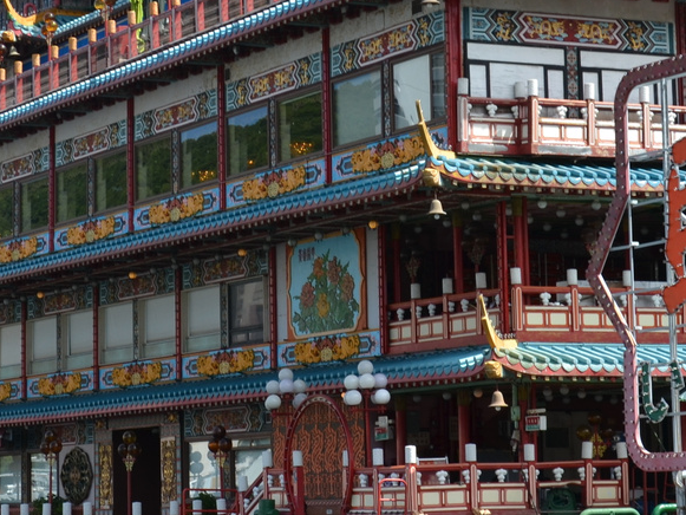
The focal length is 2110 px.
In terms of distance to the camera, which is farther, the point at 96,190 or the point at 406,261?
the point at 96,190

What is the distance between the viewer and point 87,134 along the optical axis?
47377mm

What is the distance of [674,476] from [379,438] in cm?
803

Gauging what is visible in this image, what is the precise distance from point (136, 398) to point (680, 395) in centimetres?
1654

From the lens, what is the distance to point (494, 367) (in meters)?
33.9

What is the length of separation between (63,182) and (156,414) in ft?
22.2

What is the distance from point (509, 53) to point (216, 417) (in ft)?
33.8

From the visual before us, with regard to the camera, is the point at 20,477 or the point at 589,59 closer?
the point at 589,59

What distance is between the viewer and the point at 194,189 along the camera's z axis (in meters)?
43.2

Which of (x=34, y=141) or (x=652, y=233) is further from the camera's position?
(x=34, y=141)

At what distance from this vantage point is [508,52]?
37.4 m

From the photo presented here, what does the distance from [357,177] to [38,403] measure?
13.3 m

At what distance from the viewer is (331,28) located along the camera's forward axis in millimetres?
39470

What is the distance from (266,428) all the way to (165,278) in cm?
516

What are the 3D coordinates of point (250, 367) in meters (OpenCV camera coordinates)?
(-1.81, 2.16, 41.42)

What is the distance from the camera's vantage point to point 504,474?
35.0 m

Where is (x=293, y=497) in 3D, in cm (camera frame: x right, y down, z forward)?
(-87, 419, 3694)

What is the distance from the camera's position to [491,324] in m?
34.4

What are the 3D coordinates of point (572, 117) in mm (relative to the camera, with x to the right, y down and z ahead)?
(4040, -2470, 37162)

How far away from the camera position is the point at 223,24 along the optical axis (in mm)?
41364

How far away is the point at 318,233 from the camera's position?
39.7 metres
